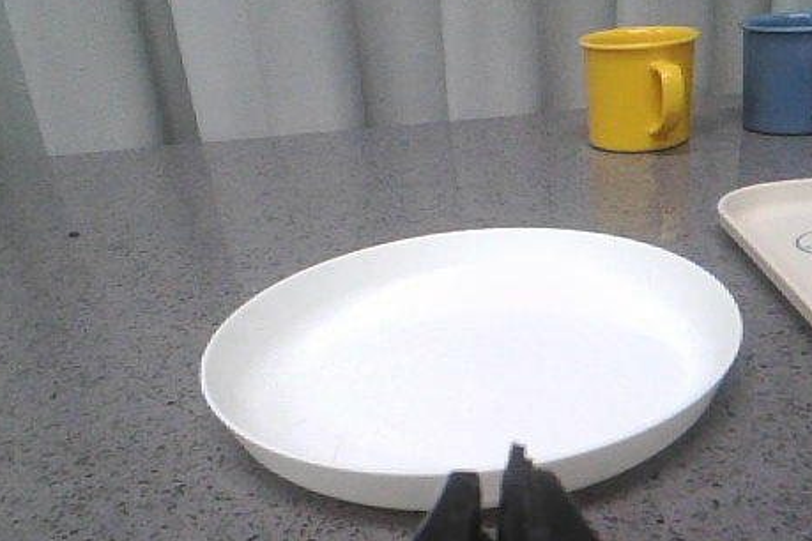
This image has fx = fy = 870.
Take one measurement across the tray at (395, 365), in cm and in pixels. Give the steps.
Actual span ≈ 16.9 cm
Edge pixels: (202, 388), (737, 349)
Span in pixels = √((737 − 202)² + (388 − 349)²) = 536 px
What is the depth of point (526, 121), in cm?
68.7
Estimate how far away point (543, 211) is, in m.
0.484
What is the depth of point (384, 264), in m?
0.387
